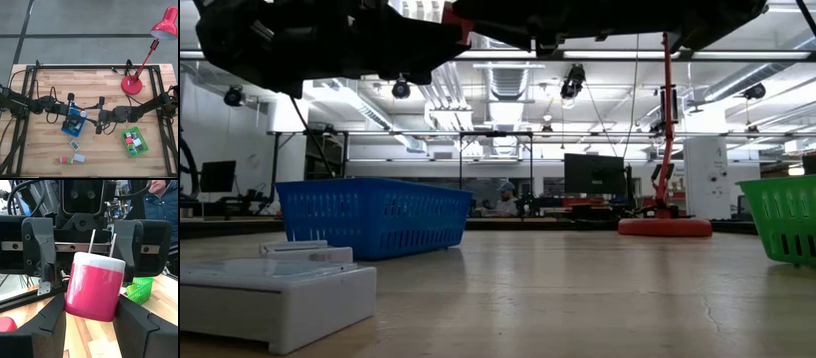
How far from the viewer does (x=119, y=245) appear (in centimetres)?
13.1

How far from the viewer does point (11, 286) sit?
10.530 feet

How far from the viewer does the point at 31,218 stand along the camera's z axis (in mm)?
144

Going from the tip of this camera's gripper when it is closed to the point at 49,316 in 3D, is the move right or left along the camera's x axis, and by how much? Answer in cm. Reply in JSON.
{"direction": "left", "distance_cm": 1.8}

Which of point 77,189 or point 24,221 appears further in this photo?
point 77,189

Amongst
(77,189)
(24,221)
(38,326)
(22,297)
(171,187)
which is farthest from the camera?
(171,187)

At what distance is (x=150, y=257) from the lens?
190 mm

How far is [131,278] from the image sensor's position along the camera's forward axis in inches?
4.11

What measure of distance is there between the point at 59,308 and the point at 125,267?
1.98 inches

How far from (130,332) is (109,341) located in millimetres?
294

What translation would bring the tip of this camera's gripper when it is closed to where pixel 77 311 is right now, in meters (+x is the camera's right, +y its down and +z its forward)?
(-0.007, 0.002, -0.027)

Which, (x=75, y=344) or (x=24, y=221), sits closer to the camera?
(x=24, y=221)

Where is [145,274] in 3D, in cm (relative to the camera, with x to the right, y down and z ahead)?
(6.3, 0.6, 18.6)

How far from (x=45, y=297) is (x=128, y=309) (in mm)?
554

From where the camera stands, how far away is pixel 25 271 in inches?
6.21

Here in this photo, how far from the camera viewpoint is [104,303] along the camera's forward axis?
0.274 ft

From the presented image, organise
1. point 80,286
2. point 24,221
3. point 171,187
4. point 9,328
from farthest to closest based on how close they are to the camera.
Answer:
point 171,187 > point 9,328 > point 24,221 > point 80,286

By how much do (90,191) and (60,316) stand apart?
0.479 feet

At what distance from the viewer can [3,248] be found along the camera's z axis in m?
0.16

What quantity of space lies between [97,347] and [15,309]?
0.37 metres

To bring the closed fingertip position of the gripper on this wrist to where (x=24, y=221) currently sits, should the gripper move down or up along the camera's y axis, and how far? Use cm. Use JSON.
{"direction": "up", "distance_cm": 6.3}

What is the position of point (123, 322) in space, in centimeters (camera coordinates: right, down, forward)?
(1.8, 2.7, 8.3)

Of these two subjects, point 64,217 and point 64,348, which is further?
point 64,348

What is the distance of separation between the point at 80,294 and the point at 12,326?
440 millimetres

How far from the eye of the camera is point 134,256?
0.17 m

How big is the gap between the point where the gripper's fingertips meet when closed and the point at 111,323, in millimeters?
315

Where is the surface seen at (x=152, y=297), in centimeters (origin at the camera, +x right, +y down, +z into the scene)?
(17.7, 7.8, 46.2)
